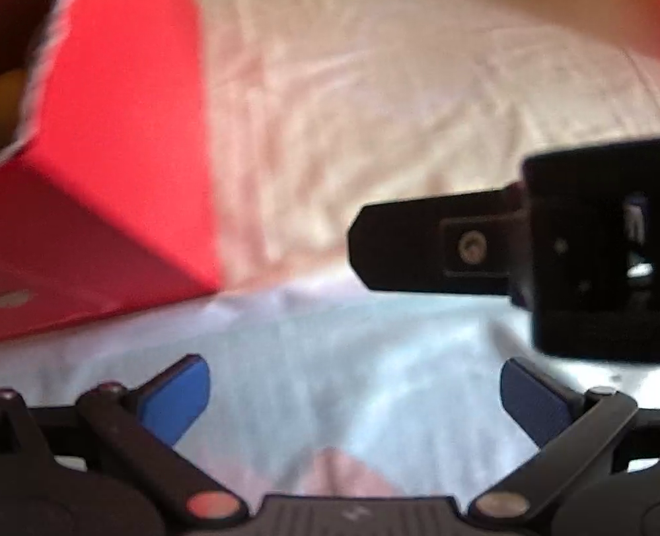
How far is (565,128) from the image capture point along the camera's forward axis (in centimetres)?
20.9

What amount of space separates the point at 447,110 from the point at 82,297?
0.610ft

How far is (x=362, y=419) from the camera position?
19.1cm

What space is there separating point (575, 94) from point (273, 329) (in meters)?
0.185

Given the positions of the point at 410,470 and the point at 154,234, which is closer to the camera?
the point at 154,234

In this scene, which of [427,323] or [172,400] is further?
[427,323]

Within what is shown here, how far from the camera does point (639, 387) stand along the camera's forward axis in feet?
0.561

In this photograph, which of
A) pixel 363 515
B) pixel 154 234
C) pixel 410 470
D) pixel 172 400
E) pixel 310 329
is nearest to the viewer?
pixel 363 515

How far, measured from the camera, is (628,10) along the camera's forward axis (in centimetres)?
22.3

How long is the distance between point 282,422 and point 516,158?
15.5 cm

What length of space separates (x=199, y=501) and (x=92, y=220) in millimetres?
98

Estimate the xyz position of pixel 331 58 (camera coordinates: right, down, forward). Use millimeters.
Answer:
(0, -110, 244)

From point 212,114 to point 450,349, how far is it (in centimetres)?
16.7

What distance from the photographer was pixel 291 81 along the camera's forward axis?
0.799 feet

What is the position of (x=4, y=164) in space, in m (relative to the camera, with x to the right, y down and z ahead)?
(-0.078, -0.023, 0.097)

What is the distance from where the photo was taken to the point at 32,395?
21.9 centimetres

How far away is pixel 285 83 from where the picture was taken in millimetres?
244

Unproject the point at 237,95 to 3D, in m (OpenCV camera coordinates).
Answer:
(-0.050, -0.091, 0.247)

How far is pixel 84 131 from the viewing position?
0.126 meters

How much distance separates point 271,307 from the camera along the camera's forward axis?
21.0cm

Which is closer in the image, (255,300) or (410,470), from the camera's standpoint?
(410,470)

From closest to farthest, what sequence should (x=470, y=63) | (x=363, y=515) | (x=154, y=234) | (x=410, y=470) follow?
(x=363, y=515), (x=154, y=234), (x=410, y=470), (x=470, y=63)

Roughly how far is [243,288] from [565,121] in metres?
0.171
